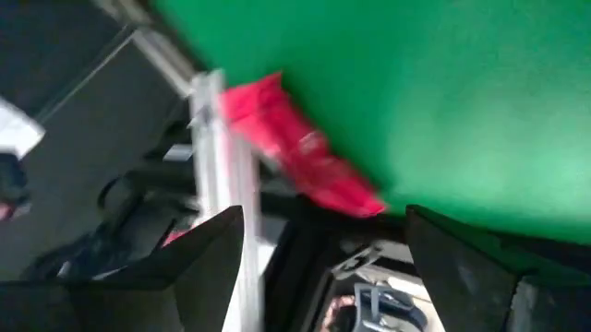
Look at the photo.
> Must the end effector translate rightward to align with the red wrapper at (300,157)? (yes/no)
No
